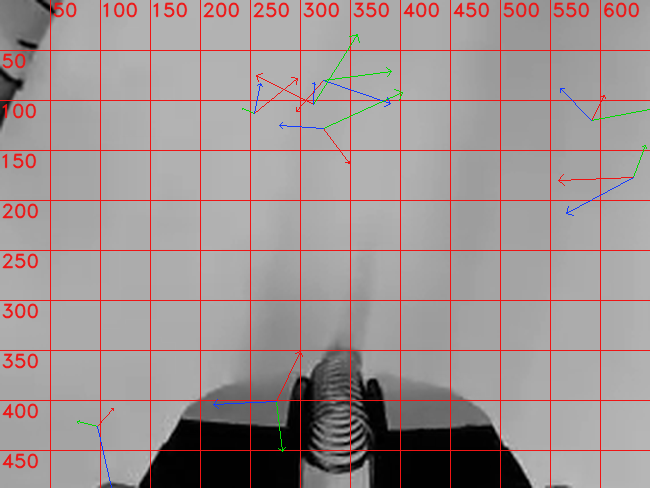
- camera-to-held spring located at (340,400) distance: 112 millimetres
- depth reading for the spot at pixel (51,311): 217 millimetres
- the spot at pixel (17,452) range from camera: 205 millimetres
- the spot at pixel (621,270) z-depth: 214 millimetres
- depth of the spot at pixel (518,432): 203 millimetres
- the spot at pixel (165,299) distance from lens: 217 millimetres
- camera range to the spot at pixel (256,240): 221 millimetres
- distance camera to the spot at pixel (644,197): 219 millimetres
